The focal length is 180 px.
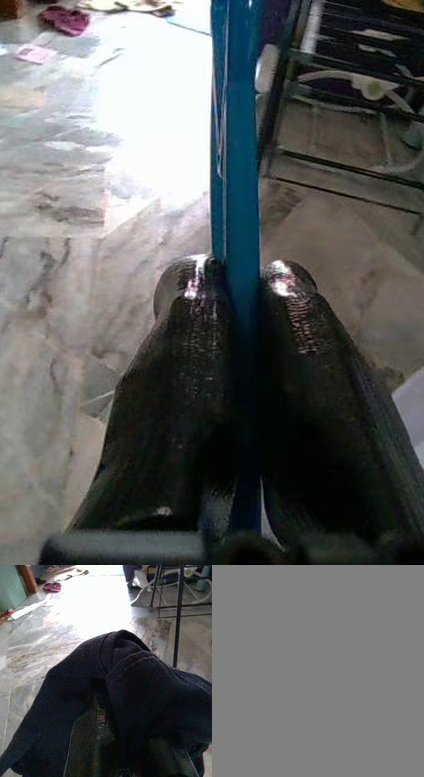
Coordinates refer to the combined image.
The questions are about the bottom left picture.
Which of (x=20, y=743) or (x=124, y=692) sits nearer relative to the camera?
(x=124, y=692)

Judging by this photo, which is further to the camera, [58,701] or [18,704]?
[18,704]

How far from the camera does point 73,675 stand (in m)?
0.083

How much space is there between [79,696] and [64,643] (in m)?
1.253

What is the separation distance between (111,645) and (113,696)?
23 millimetres

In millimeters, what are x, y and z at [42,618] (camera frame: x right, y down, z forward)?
(-553, -458, 1556)

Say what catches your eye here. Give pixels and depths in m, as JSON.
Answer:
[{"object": "black cloth", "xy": [141, 697], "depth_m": 0.058}]

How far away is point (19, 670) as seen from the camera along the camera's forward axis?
1149mm

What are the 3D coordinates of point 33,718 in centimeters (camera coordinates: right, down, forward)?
(-3.9, 2.6, 9.6)

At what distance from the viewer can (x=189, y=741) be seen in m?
0.065

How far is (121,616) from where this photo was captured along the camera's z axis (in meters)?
1.471

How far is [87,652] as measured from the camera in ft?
0.263

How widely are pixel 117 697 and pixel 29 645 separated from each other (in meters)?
1.380

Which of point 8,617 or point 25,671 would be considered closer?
point 25,671

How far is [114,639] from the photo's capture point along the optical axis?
7.6cm

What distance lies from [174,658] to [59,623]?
1000 millimetres

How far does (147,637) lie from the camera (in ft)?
4.125

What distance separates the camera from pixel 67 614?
155.8 centimetres
